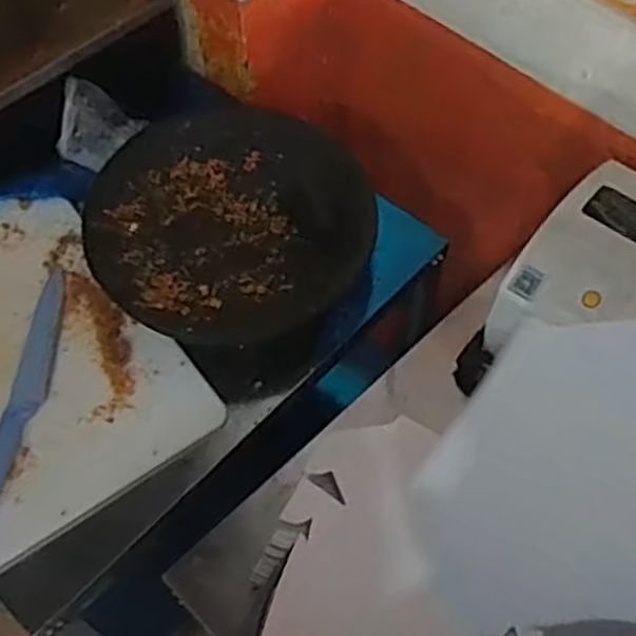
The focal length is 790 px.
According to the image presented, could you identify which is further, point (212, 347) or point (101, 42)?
point (101, 42)

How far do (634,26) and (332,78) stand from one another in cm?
49.2

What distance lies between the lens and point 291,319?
2.956 ft

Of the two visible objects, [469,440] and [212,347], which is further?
[212,347]

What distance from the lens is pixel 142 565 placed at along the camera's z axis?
2.738ft

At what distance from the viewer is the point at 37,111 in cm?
103.3

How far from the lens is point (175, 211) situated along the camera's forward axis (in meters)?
0.978

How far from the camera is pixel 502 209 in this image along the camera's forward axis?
1.142 metres

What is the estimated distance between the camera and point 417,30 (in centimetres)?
107.0

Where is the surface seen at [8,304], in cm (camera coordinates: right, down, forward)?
(-36.4, -1.5, 94.3)

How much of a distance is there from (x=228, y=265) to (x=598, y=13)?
48.6 cm

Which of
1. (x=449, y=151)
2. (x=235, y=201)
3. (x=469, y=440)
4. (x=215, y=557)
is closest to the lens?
(x=469, y=440)

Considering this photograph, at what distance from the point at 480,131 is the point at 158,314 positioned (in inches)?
19.83

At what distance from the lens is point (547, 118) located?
3.123 feet

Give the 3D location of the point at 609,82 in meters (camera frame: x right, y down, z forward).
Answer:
(0.326, -0.262, 0.892)

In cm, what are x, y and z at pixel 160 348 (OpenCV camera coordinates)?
(-17.9, 3.6, 90.6)

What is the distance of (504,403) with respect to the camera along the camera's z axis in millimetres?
467

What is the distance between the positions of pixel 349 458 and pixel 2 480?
360 mm

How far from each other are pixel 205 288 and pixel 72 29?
0.438 metres

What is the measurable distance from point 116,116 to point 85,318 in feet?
0.931

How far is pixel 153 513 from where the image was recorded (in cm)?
82.5

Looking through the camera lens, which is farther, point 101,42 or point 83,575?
point 101,42

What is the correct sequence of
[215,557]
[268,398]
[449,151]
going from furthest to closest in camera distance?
[449,151] → [268,398] → [215,557]
